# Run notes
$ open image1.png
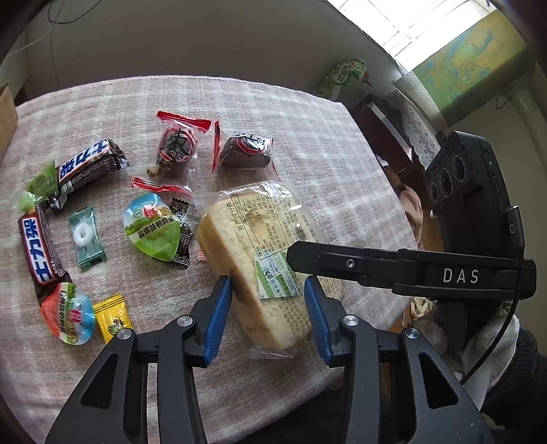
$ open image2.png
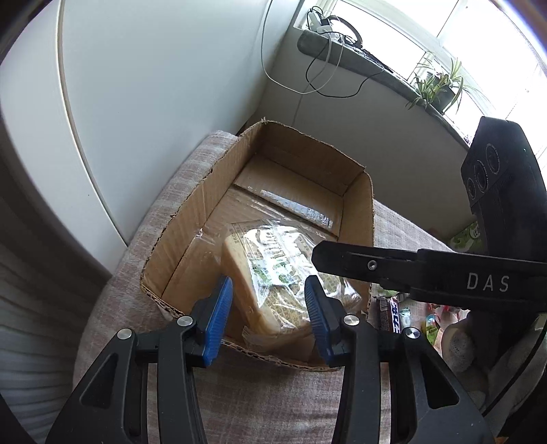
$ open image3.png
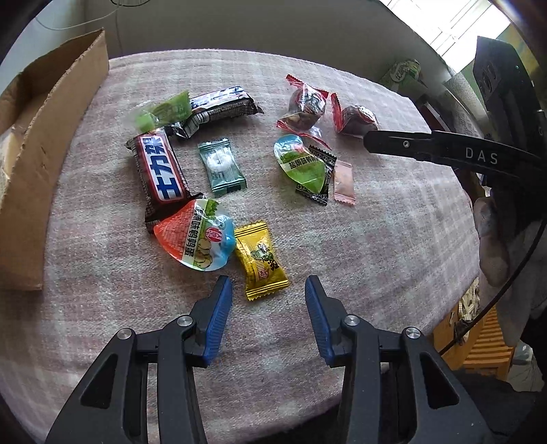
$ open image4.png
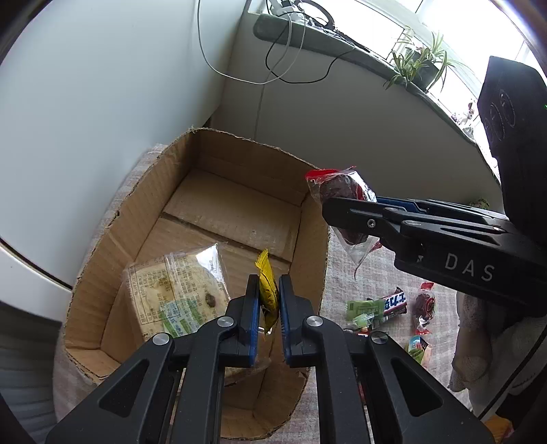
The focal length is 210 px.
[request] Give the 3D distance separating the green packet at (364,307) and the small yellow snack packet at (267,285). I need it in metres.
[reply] 0.166
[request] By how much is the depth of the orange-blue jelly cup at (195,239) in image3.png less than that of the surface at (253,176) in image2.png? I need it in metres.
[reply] 0.167
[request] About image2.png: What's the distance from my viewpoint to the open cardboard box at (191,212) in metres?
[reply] 0.177
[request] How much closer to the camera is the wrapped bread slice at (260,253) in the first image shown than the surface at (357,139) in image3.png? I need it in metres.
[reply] 0.090
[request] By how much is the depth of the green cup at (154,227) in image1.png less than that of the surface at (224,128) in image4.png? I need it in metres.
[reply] 0.501
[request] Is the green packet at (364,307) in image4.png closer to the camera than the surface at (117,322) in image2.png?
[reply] No.
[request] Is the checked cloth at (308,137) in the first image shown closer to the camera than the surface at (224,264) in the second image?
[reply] No.
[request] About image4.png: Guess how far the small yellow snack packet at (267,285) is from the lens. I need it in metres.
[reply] 0.104
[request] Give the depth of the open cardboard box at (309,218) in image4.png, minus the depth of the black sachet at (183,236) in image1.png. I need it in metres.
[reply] 0.083
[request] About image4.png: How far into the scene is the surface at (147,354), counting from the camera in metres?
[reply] 0.056
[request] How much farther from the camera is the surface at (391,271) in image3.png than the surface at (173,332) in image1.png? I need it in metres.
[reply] 0.098
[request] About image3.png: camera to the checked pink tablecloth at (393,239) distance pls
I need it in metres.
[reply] 0.180
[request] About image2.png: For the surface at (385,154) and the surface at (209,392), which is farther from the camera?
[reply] surface at (385,154)
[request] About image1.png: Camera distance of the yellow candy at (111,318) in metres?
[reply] 0.104
